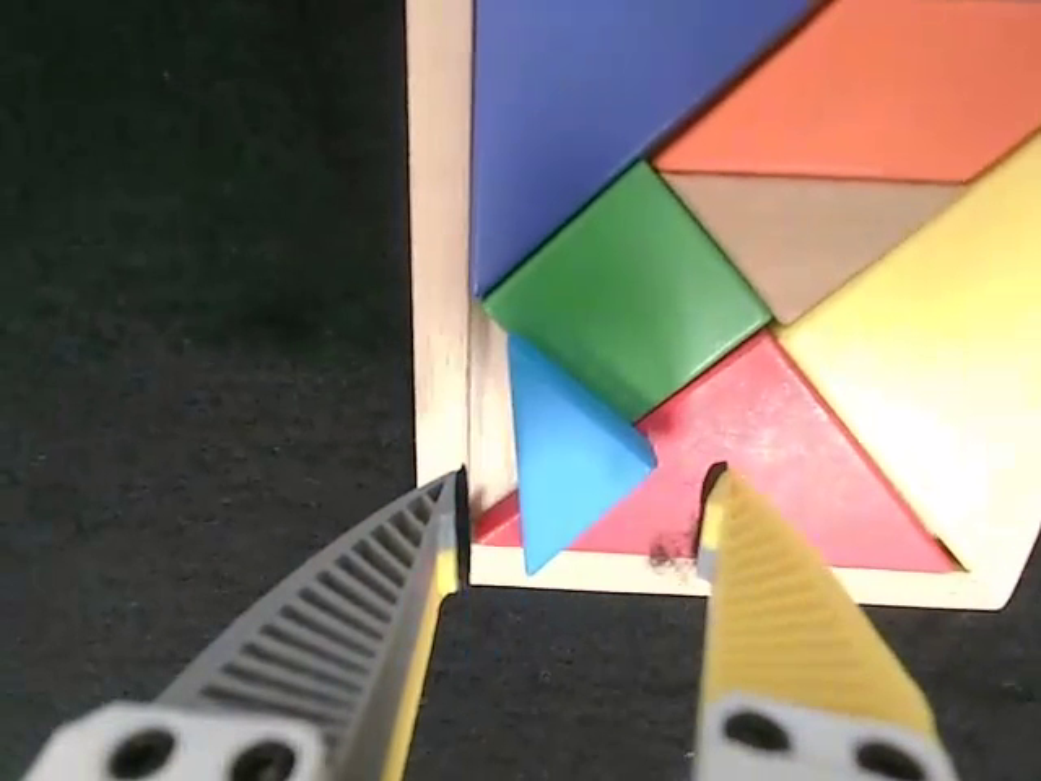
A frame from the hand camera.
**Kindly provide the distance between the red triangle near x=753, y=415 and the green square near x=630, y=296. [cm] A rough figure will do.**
3 cm

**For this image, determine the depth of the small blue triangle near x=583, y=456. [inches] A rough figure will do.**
5 in

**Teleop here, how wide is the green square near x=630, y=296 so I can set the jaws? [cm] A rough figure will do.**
3 cm

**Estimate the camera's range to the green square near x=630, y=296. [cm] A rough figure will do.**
13 cm

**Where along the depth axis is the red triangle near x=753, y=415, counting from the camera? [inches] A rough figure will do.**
5 in

